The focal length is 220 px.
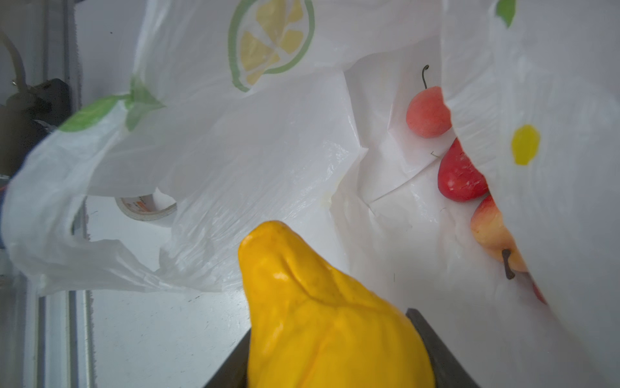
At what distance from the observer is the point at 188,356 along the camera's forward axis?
0.186 m

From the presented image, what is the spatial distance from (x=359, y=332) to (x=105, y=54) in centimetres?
46.7

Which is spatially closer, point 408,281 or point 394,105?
point 408,281

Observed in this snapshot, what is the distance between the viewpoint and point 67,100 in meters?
0.290

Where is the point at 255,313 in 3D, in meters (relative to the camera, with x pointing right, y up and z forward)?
(-0.020, -0.034, 0.068)

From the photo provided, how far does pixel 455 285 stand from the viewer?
184mm

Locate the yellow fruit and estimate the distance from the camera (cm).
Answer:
(322, 319), 6.1 cm

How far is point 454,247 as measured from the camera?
0.637 feet

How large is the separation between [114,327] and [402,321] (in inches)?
10.35

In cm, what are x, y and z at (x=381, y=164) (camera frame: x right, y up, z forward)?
(6.4, 3.1, 22.2)

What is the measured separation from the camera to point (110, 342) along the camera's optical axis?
19.5 cm

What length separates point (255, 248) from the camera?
0.074 metres

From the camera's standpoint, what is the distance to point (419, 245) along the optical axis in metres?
0.196

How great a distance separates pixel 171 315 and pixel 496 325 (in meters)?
0.277

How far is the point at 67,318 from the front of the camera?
0.670 feet

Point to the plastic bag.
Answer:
(268, 161)

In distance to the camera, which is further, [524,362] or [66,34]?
[66,34]

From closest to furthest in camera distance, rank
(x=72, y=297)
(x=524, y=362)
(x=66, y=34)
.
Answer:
(x=524, y=362) < (x=72, y=297) < (x=66, y=34)

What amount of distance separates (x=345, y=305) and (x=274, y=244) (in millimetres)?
29
